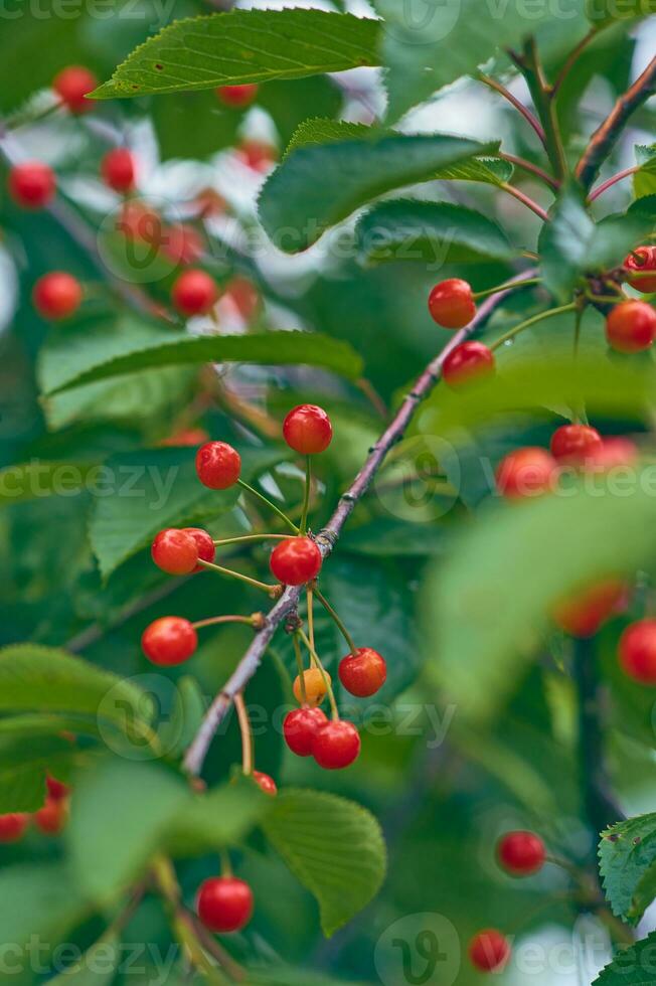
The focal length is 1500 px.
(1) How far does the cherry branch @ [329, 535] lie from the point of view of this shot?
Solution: Approximately 43.8 cm
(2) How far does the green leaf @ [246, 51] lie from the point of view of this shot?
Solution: Approximately 45.6 cm
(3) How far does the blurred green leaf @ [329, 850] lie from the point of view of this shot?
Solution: Approximately 42.3 cm
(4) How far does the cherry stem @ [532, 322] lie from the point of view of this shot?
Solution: Approximately 47.7 cm
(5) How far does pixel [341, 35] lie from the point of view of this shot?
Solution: Approximately 44.6 cm
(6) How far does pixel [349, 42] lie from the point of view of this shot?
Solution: Approximately 44.8 cm
